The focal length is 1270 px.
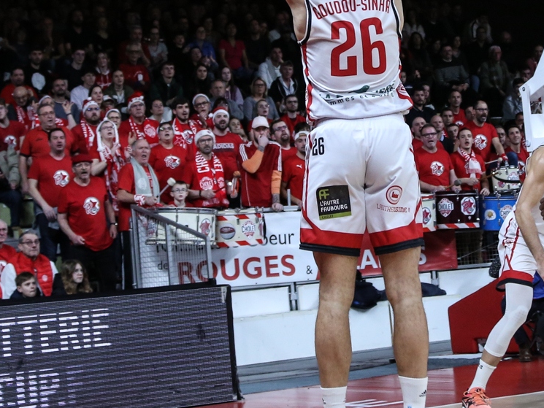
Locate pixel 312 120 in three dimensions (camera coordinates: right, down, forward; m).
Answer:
(0.19, -0.39, 5.88)

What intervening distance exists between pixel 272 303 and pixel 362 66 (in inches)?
340

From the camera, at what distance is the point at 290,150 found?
15487 mm

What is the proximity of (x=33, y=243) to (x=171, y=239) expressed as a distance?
218cm

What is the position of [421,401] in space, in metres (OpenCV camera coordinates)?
(0.65, 0.86, 5.58)

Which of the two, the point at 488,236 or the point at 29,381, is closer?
the point at 29,381

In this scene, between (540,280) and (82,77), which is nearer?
(540,280)

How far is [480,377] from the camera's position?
8.60m

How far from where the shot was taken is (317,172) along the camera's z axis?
18.3ft

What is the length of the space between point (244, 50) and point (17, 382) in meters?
10.6

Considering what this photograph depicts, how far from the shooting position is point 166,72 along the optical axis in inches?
684

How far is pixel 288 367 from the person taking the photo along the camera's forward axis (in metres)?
13.8

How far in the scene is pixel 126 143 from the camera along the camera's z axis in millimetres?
14949

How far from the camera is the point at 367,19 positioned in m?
5.55

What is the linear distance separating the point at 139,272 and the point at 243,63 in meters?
6.41

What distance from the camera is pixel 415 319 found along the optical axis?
5645 mm

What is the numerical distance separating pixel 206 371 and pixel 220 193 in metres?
4.31

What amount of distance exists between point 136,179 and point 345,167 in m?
8.80

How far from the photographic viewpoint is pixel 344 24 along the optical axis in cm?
555

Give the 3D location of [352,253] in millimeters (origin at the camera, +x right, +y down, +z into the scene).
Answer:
(354, 217, 5587)

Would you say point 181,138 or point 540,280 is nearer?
point 540,280
